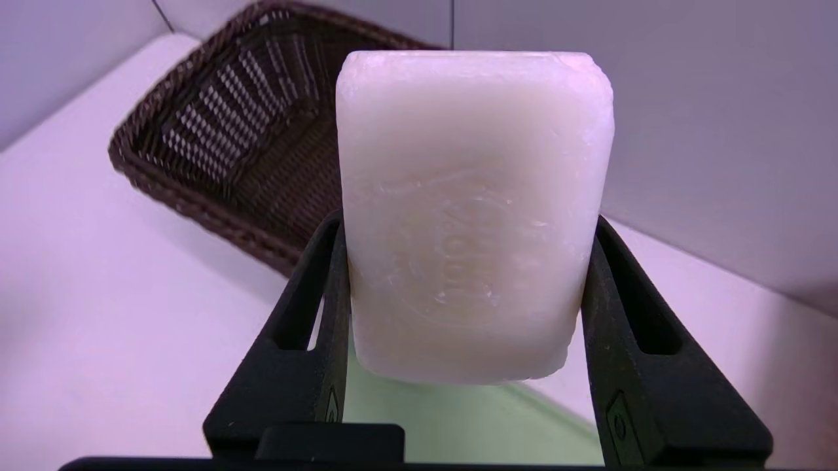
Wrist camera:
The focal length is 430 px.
> Does the white soap block at (475, 129) measure over 4 centimetres across?
Yes.
> The dark basket at (222, 148) is fixed in place. Closer to the camera or farther from it: which way does the white soap block at (475, 129) have to go to reach it?
Farther.
> From the camera's view, to reach the white soap block at (475, 129), which way must the dark basket at (222, 148) travel horizontally?
Right.
